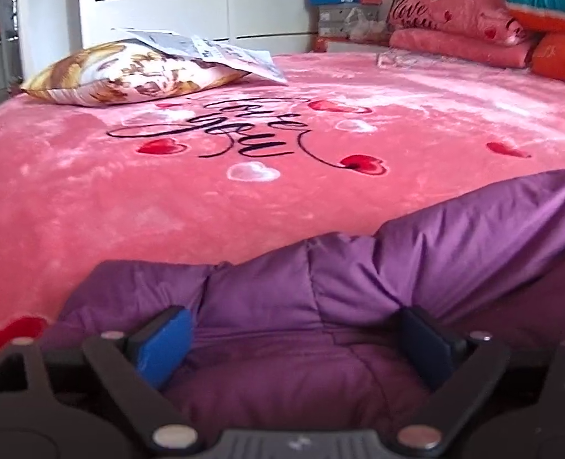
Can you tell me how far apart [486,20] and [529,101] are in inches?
26.70

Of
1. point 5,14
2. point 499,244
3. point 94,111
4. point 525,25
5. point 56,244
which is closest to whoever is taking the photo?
point 499,244

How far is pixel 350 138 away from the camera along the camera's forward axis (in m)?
0.420

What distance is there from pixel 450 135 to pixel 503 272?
0.329 metres

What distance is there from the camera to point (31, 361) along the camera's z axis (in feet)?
0.257

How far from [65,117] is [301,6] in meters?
2.101

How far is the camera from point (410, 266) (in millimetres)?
155

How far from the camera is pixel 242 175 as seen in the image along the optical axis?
33.4 cm

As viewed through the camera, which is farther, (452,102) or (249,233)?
(452,102)

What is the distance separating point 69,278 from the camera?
8.14 inches

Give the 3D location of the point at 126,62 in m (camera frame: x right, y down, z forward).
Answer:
(-0.229, -0.241, 0.543)

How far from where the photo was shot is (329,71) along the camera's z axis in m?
0.903

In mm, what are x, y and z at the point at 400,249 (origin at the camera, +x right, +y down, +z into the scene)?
(46, 8, 158)

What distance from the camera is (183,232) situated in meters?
0.254

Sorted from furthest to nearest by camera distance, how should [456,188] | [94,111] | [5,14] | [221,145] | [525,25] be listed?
[5,14] → [525,25] → [94,111] → [221,145] → [456,188]

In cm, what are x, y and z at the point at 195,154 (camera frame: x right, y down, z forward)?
(-8.2, -7.0, 38.1)

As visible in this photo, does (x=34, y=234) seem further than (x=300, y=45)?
No

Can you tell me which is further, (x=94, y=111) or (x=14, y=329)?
(x=94, y=111)

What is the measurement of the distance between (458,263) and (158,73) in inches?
21.78

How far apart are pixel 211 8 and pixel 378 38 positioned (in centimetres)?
88.0

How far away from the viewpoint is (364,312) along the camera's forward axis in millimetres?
152

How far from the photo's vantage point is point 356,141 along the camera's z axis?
415 mm

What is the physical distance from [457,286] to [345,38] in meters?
2.223
